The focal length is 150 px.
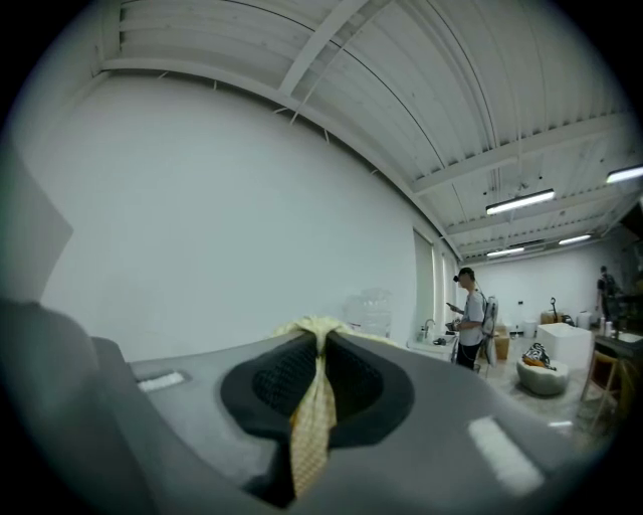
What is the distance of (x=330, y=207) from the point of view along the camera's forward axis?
44.27 inches

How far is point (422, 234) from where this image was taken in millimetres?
2648

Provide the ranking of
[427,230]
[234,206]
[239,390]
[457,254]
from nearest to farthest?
[239,390] → [234,206] → [427,230] → [457,254]

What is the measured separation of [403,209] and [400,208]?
0.101 m

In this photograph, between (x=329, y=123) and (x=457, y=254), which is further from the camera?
(x=457, y=254)

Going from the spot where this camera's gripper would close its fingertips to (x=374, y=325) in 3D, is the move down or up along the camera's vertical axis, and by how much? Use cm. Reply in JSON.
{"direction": "down", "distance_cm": 30.9}

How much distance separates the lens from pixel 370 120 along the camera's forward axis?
1.134 metres

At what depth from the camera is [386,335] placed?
75.9 centimetres

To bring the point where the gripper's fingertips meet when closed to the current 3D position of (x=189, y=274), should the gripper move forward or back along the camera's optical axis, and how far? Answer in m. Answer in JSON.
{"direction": "forward", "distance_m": 0.456}

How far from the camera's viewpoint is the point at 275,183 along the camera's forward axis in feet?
2.915

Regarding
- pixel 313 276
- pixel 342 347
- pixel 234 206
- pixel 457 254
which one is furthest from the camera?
pixel 457 254

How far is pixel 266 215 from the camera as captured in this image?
0.829 metres

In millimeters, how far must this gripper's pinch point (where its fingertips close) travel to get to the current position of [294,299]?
788

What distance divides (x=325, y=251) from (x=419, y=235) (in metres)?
2.446

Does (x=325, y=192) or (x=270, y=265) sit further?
(x=325, y=192)

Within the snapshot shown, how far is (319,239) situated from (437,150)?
1.755m

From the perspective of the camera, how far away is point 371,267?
130.6 cm

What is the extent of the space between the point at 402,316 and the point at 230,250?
1721 millimetres

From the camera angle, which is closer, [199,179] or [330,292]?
[199,179]

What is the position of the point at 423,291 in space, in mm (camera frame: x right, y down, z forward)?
(1766, 573, 2380)

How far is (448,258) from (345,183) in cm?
414.1

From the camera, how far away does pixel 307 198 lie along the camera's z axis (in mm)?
1019

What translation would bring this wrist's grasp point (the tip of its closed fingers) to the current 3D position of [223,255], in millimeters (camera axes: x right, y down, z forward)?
(-487, -67, 562)

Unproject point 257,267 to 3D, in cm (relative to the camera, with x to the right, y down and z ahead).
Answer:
(-34.9, 4.3, 76.2)

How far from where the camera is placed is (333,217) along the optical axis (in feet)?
3.700

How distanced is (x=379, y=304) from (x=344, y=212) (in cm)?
76.5

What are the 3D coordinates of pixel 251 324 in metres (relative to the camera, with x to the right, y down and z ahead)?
(-0.368, 0.334, 0.696)
